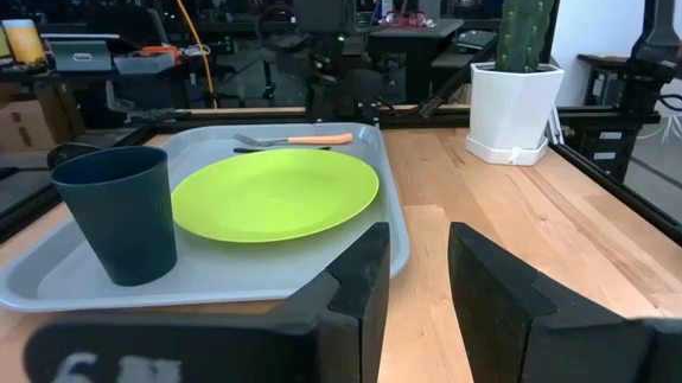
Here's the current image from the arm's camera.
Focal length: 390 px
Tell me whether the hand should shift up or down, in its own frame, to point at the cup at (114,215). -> For pointing at the cup at (114,215), the required vertical shift in the tool frame is down.
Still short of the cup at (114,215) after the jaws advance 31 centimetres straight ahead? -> no
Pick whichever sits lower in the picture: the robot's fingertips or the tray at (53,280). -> The tray at (53,280) is lower in the picture.
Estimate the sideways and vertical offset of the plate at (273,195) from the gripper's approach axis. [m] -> The in-plane displacement from the gripper axis to the plate at (273,195) amounts to 0.150 metres to the left and 0.136 metres down.
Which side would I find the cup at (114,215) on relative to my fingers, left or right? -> That's left.
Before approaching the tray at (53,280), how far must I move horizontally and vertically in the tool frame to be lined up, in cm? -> The in-plane displacement from the gripper axis to the tray at (53,280) amounts to 30.5 centimetres to the left and 15.0 centimetres down.
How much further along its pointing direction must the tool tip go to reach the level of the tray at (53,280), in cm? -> Approximately 18.9 centimetres.
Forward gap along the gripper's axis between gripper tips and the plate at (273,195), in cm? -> 35.0 centimetres ahead.
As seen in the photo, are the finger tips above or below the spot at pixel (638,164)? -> In the photo, the finger tips are below the spot at pixel (638,164).
